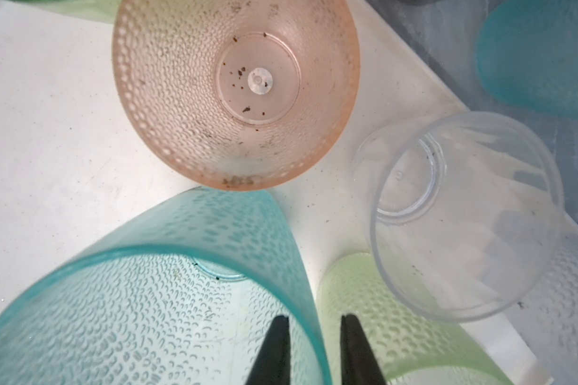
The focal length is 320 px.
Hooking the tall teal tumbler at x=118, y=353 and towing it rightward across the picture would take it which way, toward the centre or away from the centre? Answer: toward the centre
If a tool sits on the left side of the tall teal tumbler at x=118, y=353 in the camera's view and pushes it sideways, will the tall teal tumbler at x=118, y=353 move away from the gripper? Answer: no
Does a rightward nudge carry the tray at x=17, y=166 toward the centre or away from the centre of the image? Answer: toward the centre
